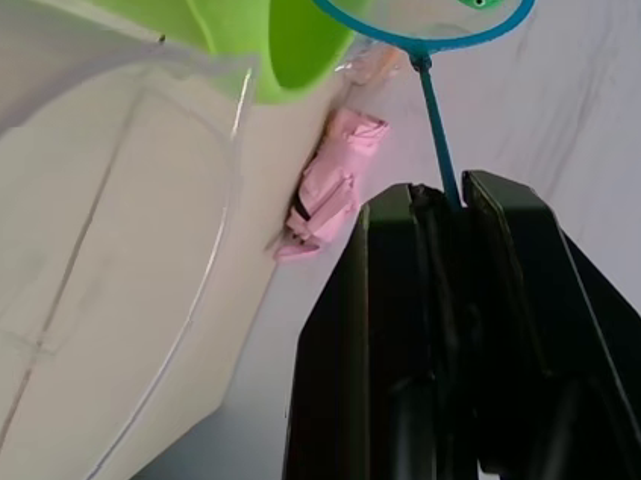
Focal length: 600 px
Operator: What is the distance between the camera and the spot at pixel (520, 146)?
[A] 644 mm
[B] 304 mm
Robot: A
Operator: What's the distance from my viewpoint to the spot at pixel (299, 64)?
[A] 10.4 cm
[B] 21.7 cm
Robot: B
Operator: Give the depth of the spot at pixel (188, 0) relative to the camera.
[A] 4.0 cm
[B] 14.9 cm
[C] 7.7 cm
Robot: B
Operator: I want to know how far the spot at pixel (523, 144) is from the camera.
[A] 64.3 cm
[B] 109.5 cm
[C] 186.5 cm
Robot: A
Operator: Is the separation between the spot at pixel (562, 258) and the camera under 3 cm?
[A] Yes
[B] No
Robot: B
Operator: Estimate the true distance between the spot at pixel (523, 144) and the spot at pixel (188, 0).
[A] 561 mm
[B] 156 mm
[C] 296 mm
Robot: A
